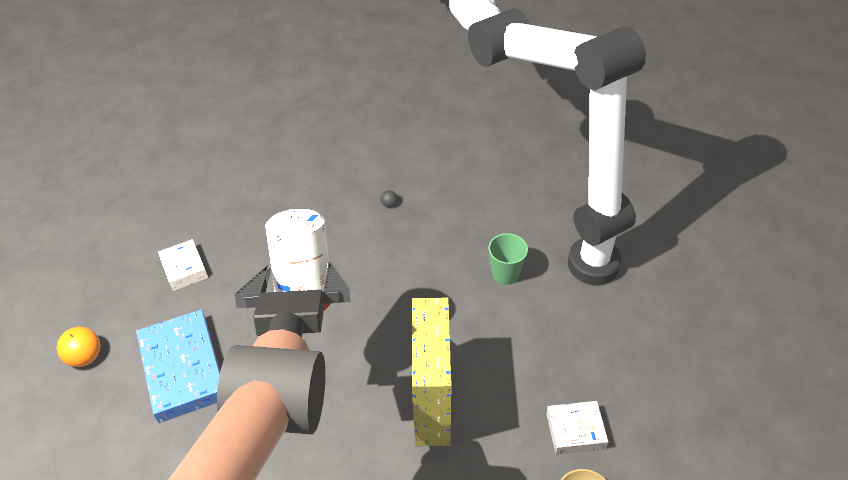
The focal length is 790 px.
The distance from the camera to the cup near x=507, y=252 is 1.54 meters.
The distance from the camera to the box near x=576, y=427 is 1.31 meters.
The distance from the camera to the jar near x=298, y=250 is 1.12 meters.
The distance from the camera to the point at x=211, y=404 is 1.38 meters.
The distance from the camera to the point at x=560, y=173 is 1.73 meters.
The distance from the camera to the point at x=385, y=229 is 1.63 meters.
The straight-line distance between the point at x=568, y=207 and the box near x=576, y=427 is 0.52 meters.
